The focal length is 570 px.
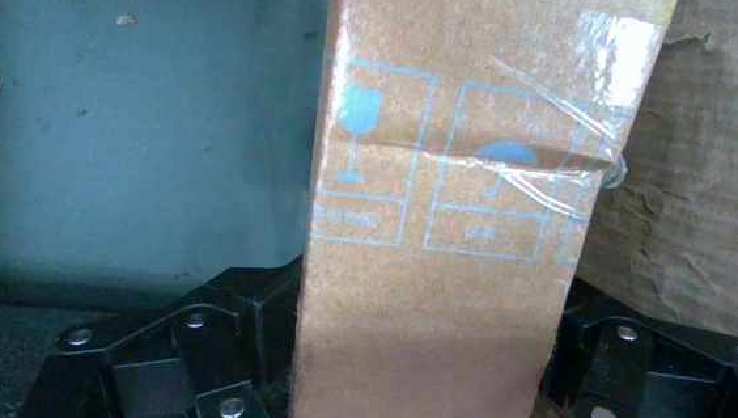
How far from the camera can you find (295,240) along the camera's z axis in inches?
11.39

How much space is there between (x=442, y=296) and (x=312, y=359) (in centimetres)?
3.0

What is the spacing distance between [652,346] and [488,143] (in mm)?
50

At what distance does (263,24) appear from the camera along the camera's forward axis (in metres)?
0.26

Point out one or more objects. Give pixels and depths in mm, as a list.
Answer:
- box [458,169]: 105 mm

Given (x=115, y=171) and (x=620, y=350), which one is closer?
(x=620, y=350)

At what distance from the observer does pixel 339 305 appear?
0.371 ft

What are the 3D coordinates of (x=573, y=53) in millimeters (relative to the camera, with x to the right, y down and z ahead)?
(35, -27, 99)

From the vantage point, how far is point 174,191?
0.27 m

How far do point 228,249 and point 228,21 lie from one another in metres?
0.11

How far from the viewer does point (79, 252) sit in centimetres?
27.6

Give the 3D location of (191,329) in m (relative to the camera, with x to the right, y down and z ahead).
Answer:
(-0.034, 0.023, 0.109)

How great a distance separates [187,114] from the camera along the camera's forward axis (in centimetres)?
26.4

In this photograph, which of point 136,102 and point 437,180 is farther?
point 136,102

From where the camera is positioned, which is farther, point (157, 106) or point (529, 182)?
point (157, 106)

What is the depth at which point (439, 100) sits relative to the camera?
0.10 metres

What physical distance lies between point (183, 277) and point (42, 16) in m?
0.13

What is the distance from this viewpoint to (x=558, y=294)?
115 mm
